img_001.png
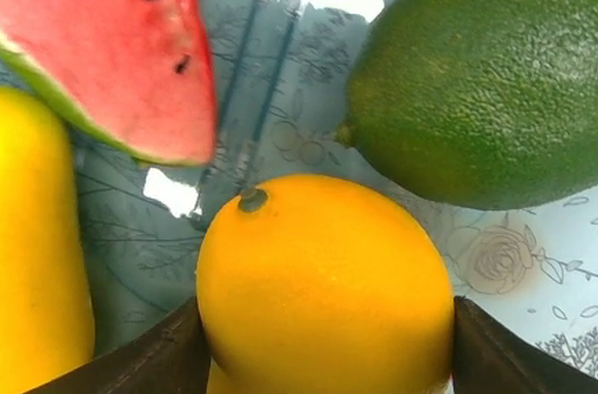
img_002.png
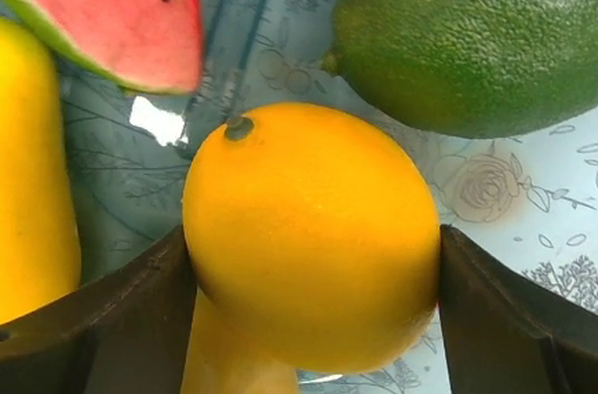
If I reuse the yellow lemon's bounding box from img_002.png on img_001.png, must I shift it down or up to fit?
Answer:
Down.
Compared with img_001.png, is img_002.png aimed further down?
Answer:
Yes.
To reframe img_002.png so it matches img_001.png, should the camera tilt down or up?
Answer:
Up.
